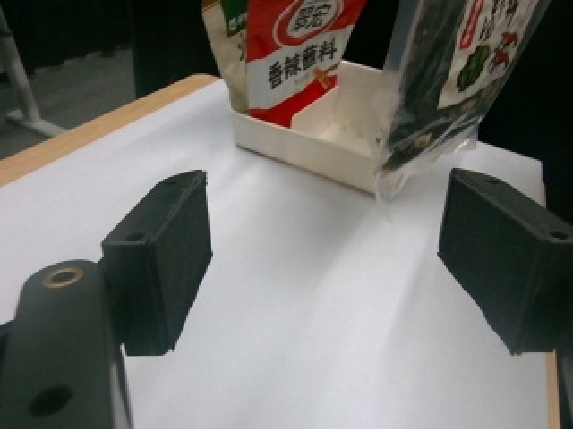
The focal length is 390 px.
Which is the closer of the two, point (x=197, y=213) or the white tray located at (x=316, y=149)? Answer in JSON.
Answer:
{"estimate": "point (x=197, y=213)"}
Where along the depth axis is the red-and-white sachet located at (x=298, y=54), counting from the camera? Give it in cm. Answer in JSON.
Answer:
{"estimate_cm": 42.9}
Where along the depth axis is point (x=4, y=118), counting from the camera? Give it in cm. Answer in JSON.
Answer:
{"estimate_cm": 180.4}
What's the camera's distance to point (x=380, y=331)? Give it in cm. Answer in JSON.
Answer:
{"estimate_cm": 29.7}
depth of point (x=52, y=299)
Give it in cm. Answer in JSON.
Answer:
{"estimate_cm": 6.7}
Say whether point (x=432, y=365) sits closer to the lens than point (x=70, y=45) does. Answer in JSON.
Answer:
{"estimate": true}
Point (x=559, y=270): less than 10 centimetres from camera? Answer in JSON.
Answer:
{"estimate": true}
